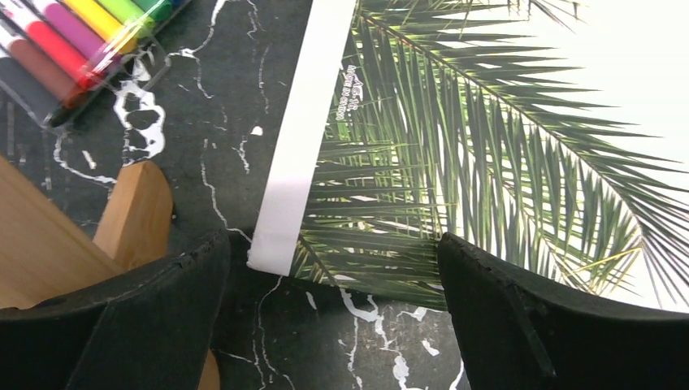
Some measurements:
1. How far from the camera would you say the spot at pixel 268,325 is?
about 18.6 cm
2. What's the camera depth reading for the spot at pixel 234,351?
about 18.5 cm
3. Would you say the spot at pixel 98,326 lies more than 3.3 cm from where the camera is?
yep
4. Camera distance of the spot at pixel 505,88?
about 15.6 cm
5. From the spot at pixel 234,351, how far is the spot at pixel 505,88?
about 18.7 cm
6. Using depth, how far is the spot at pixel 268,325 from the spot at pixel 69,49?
about 17.3 cm
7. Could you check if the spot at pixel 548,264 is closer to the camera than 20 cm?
yep
